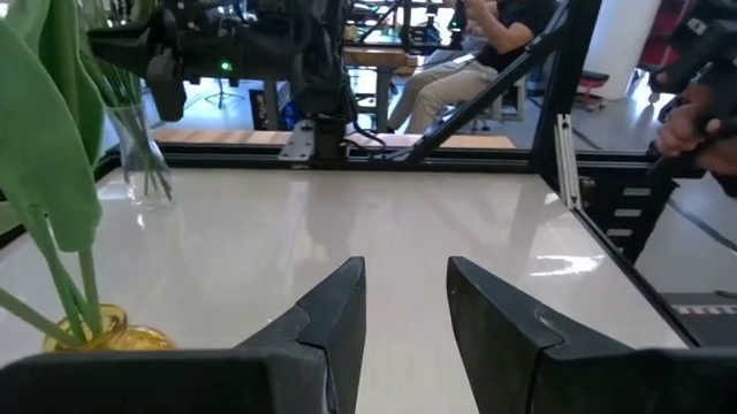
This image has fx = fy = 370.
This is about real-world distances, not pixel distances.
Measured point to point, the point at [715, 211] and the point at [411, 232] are 273.5 centimetres apart.
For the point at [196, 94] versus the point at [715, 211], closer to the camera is the point at [715, 211].
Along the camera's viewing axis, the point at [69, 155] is 11.8 centimetres out.
